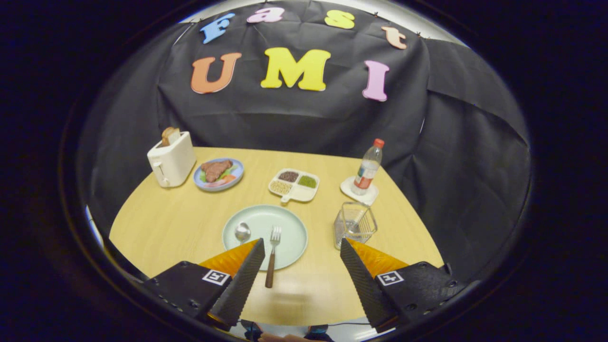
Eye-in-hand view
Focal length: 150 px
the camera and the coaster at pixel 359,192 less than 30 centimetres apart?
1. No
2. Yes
1
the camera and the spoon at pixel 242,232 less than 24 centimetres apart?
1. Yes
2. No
2
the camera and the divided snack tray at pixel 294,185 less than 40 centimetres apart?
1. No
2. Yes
1
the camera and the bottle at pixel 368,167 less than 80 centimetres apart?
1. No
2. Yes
2
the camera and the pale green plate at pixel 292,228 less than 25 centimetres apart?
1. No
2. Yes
1
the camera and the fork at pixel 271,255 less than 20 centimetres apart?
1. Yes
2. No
2
